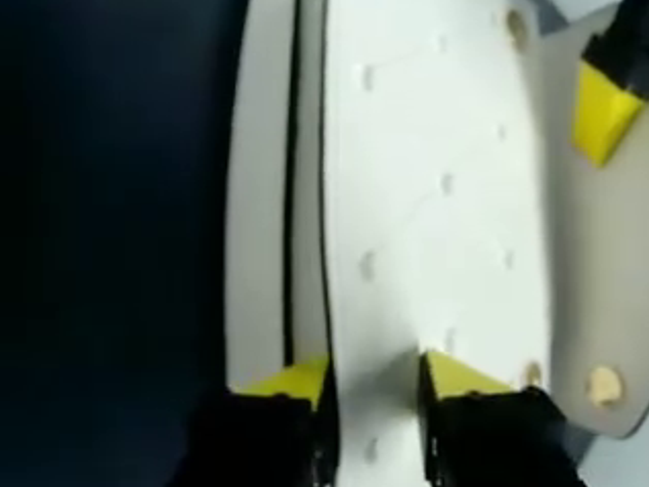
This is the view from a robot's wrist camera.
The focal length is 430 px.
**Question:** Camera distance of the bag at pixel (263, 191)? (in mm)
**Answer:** 132 millimeters

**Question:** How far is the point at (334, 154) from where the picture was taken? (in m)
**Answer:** 0.100 meters

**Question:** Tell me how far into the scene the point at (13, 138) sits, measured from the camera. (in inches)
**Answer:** 3.6 inches

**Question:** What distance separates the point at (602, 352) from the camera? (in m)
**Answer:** 0.146 meters

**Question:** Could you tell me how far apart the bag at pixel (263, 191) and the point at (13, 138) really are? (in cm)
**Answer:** 7.7 centimeters

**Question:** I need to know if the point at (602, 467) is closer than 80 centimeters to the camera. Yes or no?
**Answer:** yes

